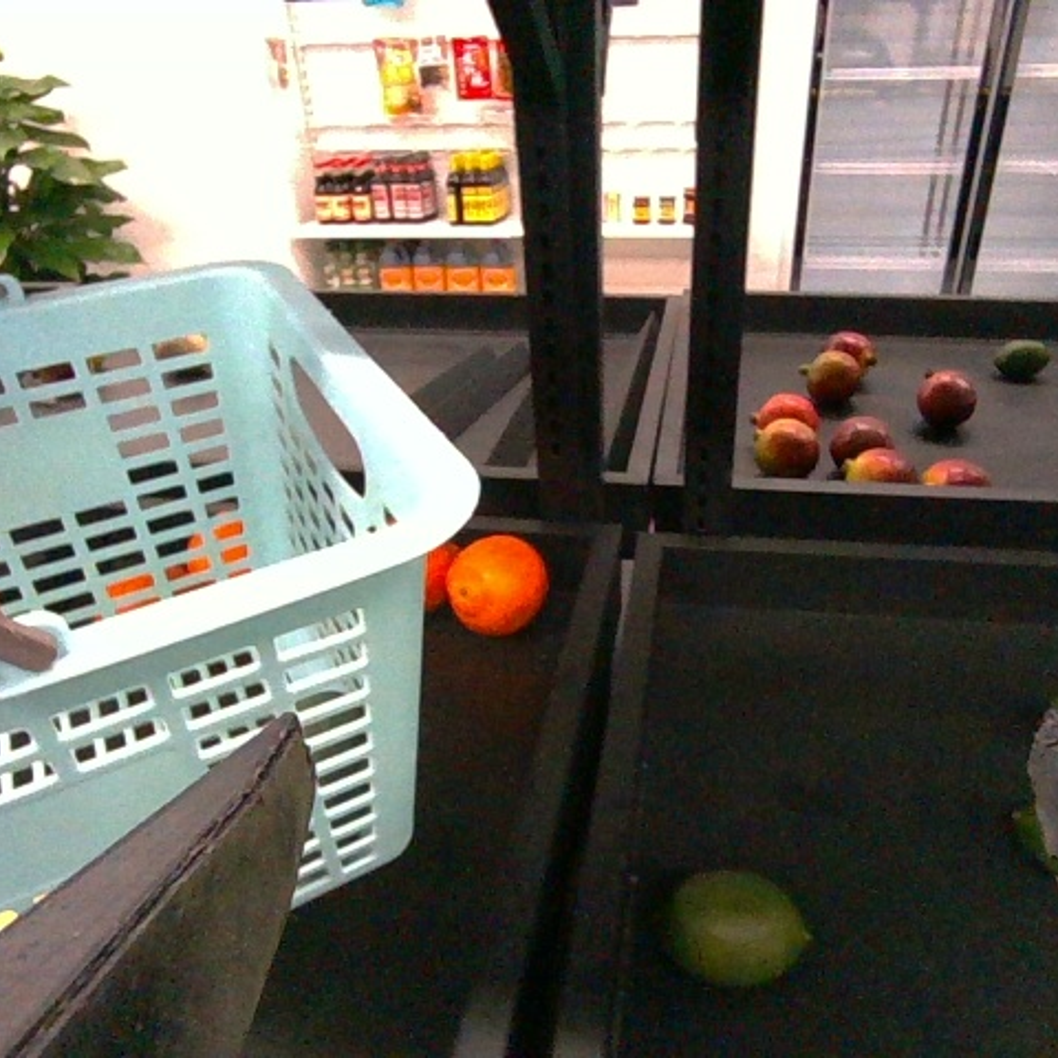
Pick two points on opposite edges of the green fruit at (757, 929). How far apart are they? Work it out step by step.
Actual size ≈ 8.2 cm
Opposite edges: (668, 929), (807, 929)
Size in the image = 807 − 668 = 139 px
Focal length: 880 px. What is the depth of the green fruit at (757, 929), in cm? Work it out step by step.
Depth = focal length × actual size / size in the image = 880 × 8.2 / 139 = 51.9 cm
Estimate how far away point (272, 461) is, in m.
0.470
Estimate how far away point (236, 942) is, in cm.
8.3
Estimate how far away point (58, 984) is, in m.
0.063
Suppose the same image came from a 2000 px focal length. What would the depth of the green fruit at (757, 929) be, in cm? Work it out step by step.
Depth = focal length × actual size / size in the image = 2000 × 8.2 / 139 = 118.0 cm
